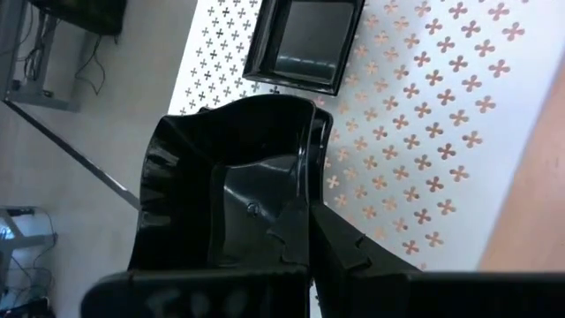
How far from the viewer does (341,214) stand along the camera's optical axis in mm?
154

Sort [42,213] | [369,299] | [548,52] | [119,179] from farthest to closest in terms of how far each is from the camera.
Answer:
[42,213], [119,179], [548,52], [369,299]

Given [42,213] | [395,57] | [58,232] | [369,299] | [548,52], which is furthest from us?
[42,213]

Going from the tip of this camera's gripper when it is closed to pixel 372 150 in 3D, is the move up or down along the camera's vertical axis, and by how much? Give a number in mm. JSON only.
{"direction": "up", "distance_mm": 25}

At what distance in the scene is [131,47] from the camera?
2067 millimetres

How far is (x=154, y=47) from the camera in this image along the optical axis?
191.4 cm

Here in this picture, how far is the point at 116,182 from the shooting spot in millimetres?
2047

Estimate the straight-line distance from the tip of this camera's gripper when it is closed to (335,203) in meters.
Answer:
0.050

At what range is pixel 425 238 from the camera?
132 millimetres

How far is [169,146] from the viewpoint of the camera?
0.146 m

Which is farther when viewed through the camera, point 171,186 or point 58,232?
point 58,232

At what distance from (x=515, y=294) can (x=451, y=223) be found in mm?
102

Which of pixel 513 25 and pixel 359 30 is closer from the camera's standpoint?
pixel 513 25

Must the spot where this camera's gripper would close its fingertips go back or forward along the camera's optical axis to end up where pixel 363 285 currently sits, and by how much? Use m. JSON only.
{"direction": "back", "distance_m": 0.056}

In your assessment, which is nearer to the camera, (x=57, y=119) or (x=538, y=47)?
(x=538, y=47)

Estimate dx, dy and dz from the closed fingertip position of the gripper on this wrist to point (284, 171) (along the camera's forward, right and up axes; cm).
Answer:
(3.3, -1.0, 1.4)

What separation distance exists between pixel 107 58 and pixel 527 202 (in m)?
2.714

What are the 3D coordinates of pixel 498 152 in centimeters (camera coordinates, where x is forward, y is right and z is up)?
(12.0, 9.1, 0.4)

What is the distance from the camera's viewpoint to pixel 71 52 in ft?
8.364

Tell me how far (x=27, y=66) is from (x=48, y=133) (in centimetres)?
67.4

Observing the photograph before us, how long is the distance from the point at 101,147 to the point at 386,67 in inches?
99.19

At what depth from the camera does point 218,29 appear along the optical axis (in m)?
0.211

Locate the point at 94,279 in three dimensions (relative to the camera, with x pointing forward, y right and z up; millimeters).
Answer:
(2128, -1430, -887)

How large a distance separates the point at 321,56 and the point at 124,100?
7.495 ft

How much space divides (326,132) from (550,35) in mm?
97

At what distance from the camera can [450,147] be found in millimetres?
129

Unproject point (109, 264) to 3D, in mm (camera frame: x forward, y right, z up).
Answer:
(2040, -1267, -741)
